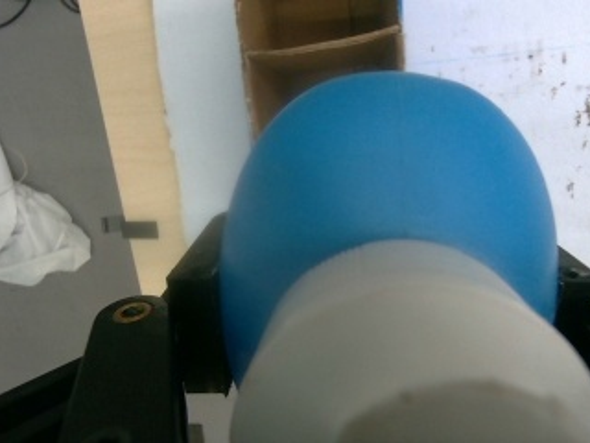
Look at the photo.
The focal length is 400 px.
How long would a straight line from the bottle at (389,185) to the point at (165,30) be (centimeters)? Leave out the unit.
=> 42.1
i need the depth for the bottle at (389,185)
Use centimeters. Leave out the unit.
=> 7.6
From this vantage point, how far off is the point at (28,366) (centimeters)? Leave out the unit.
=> 138.2
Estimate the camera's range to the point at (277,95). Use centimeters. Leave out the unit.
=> 33.5
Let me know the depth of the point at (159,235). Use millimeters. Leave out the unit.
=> 490
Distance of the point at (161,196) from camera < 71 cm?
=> Yep
